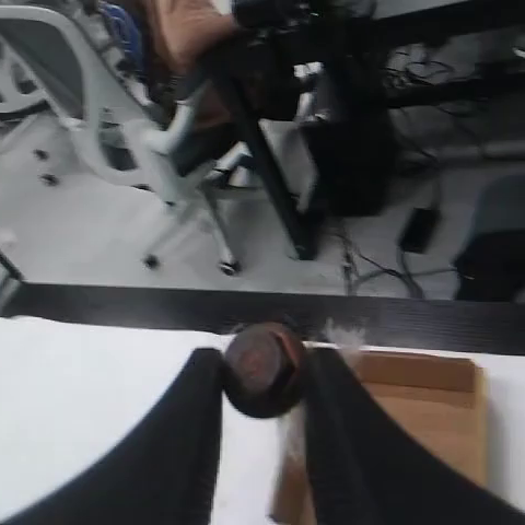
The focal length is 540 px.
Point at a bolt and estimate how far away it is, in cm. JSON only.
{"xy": [263, 364], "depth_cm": 11.8}
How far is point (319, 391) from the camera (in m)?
0.098
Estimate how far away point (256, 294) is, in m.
0.661
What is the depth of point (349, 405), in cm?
9.1
